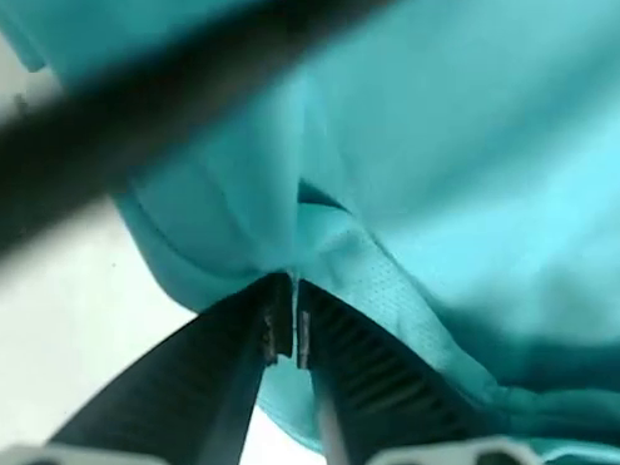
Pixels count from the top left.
**How far is point [516, 158] from where the picture was taken? Use centimeters. A rough figure will do.**
approximately 13cm

**Which would the camera see as farther away: point [485, 213] or point [15, 351]?**
point [15, 351]

**Point [236, 89] to point [485, 213], how far? Use centimeters. A rough figure will do.**
approximately 6cm

**What's the camera's distance to point [460, 412]? Use centimeters. A rough figure will do.**
approximately 9cm

**How far apart, point to point, are point [516, 158] and point [460, 412]? Use centimeters. A rough figure will do.**
approximately 6cm

**Less than 20cm from the camera: is that where point [98, 65] is? True or false?**
true

**Between point [521, 137] and point [98, 65], how far is it? Use centimeters. A rough figure will do.**
approximately 9cm

**Point [521, 137] — depth? Use centimeters. A rough figure will do.**
approximately 13cm

